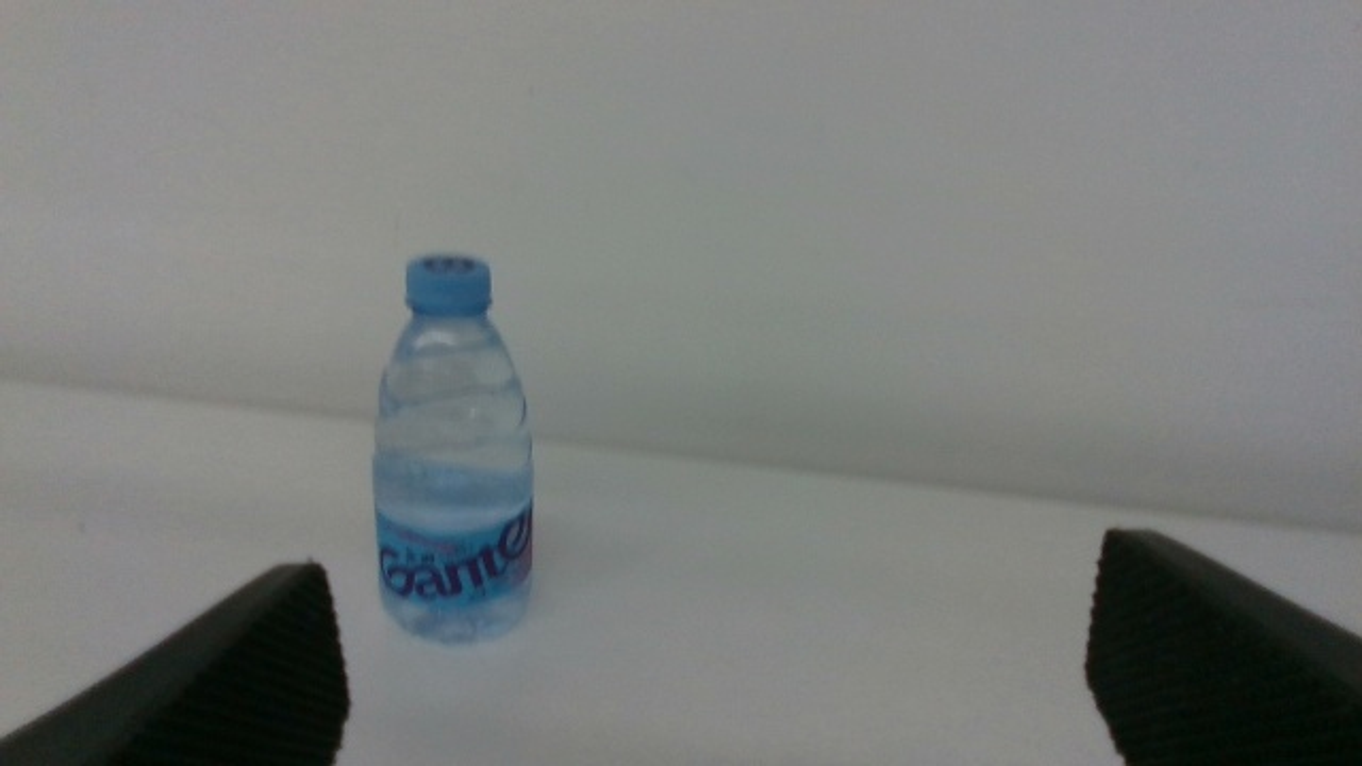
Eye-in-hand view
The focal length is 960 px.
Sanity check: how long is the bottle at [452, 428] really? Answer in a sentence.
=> In real life, the bottle at [452, 428] is about 0.161 metres long.
